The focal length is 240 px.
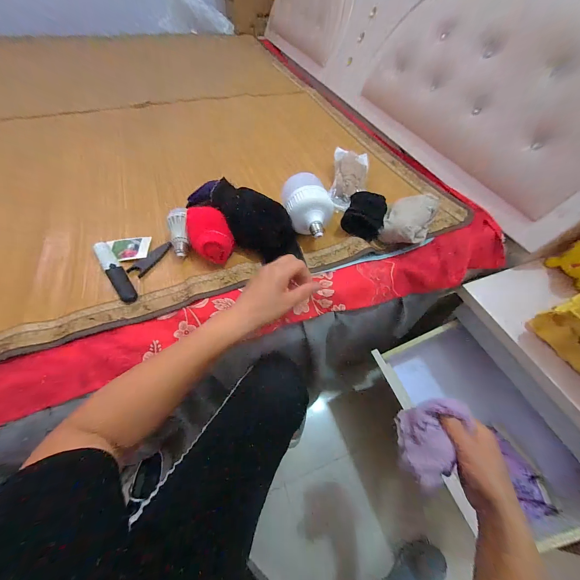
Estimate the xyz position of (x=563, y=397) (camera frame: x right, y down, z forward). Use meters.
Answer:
(0.439, 0.172, 0.393)

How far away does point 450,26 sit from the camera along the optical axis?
23.89 inches

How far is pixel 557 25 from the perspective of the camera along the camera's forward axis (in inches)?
18.58

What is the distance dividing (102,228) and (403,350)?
2.513ft

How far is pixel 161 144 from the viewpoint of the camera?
0.692 meters

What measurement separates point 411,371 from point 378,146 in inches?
26.81

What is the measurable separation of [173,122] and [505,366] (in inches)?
40.85

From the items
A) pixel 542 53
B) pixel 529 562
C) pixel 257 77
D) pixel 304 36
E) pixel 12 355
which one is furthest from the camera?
pixel 304 36

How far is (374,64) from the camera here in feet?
2.661

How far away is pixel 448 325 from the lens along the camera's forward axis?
557mm

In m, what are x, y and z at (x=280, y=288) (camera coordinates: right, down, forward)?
(-0.012, -0.002, 0.309)

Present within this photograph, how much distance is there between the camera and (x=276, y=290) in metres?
0.308

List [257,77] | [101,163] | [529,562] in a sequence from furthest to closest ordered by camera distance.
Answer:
1. [257,77]
2. [101,163]
3. [529,562]

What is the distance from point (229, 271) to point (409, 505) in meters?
0.782

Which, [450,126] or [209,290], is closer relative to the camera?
[209,290]

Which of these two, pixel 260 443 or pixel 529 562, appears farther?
pixel 260 443

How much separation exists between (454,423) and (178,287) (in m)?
0.456

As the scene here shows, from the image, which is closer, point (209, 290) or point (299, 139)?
point (209, 290)

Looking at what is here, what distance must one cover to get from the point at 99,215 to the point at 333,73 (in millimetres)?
996

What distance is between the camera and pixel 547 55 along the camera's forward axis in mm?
491

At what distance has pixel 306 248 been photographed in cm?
50.2

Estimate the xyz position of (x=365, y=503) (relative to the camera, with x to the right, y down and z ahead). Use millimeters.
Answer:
(212, 601, 690)

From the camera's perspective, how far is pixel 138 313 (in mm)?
395
